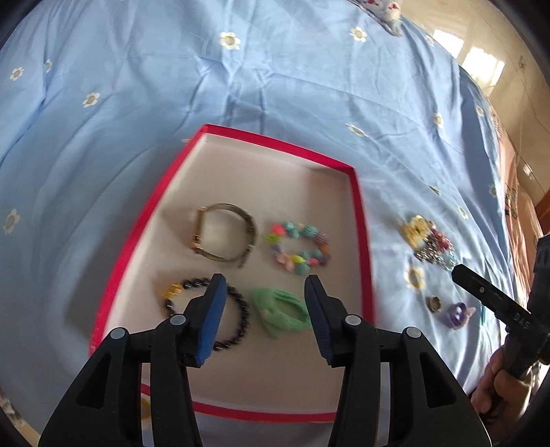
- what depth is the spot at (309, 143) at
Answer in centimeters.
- The camera is 30.8 centimeters from the spot at (309, 143).
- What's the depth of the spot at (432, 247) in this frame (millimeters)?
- Depth: 257 millimeters.
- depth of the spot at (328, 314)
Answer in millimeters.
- Around 79 millimeters.
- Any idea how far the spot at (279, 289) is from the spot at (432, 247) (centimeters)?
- That's roughly 26.5 centimeters.
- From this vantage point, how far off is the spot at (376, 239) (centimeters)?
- The depth is 24.0 centimeters.
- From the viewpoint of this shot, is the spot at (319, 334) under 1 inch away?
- no
